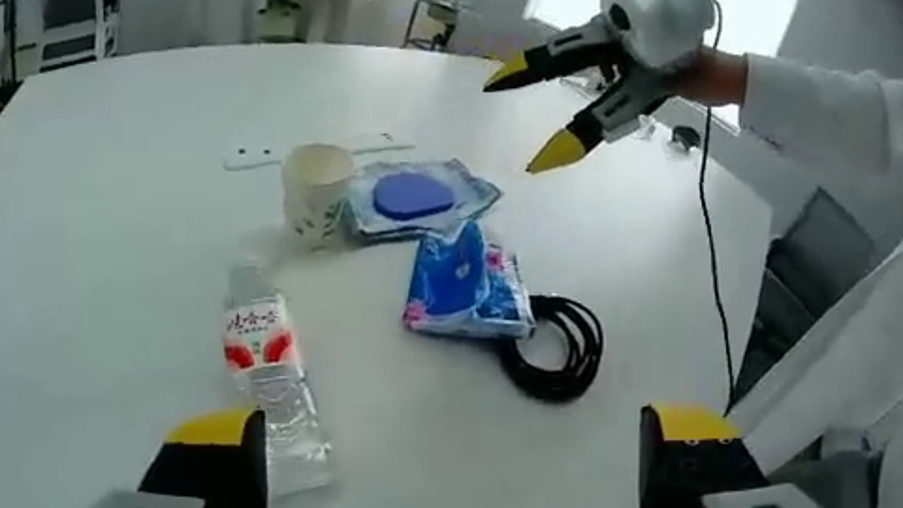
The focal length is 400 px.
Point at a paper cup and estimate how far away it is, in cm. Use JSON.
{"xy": [316, 172], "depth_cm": 33.8}
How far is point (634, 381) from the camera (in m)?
0.355
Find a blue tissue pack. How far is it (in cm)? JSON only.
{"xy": [467, 290], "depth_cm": 35.4}
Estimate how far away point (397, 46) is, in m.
3.462
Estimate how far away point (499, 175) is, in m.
0.613
